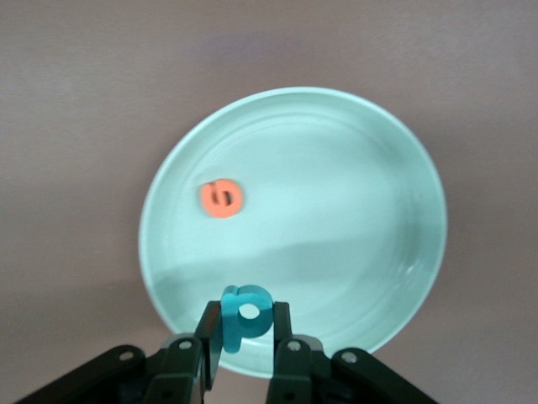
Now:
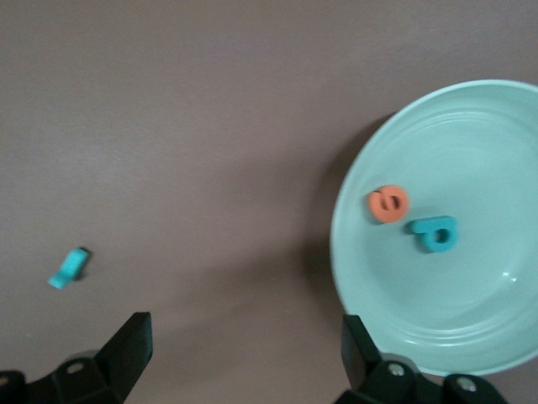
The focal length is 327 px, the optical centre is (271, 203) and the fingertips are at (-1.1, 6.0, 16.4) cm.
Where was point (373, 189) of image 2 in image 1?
[209, 180]
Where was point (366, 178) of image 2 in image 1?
[201, 168]
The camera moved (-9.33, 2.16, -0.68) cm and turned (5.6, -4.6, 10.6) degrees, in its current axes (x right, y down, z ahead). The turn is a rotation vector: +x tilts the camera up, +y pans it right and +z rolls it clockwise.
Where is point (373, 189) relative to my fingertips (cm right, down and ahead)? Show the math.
In image 1: (209, 180)
Lens distortion: small
With the camera's turn undone = (209, 180) rotated by (-5.6, 4.6, -10.6) degrees = (236, 221)
Disparity in x = 236 − 373 = -137 px
Pixels from centre = 236 − 271 = -35 px
Depth = (focal length × move right − pixels from centre × move ahead) / disparity = (327 × (-9.33) − (-35) × (-0.68)) / (-137) = (-3050.91 − 23.8) / (-137) = -3074.71 / (-137) = 22.4 cm
Right of the camera = (x − centre x) × depth / focal length = (373 − 271) × 22.4 / 327 = 7.0 cm
Down from the camera = (y − centre y) × depth / focal length = (189 − 203) × 22.4 / 327 = -1.0 cm
Offset = (right, down, depth) − fingertips = (7.0, -1.0, 22.4) − (-1.1, 6.0, 16.4) = (8.1, -7.0, 6.0) cm
Between the fingers? no
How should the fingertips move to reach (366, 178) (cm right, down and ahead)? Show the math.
In image 1: (201, 168)
Lens distortion: small
With the camera's turn undone = (201, 168) rotated by (-5.6, 4.6, -10.6) degrees = (226, 211)
Disparity in x = 226 − 366 = -140 px
Pixels from centre = 226 − 271 = -45 px
Depth = (focal length × move right − pixels from centre × move ahead) / disparity = (327 × (-9.33) − (-45) × (-0.68)) / (-140) = (-3050.91 − 30.6) / (-140) = -3081.51 / (-140) = 22.0 cm
Right of the camera = (x − centre x) × depth / focal length = (366 − 271) × 22.0 / 327 = 6.4 cm
Down from the camera = (y − centre y) × depth / focal length = (178 − 203) × 22.0 / 327 = -1.7 cm
Offset = (right, down, depth) − fingertips = (6.4, -1.7, 22.0) − (-1.1, 6.0, 16.4) = (7.5, -7.7, 5.6) cm
Between the fingers? no
